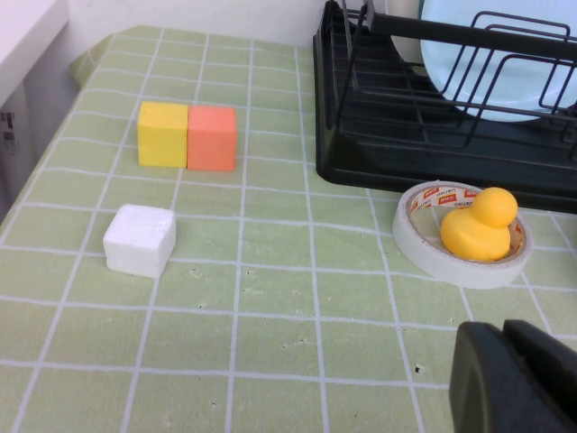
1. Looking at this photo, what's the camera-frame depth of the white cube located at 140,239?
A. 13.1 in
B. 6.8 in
A
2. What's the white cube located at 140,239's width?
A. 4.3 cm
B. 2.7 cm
A
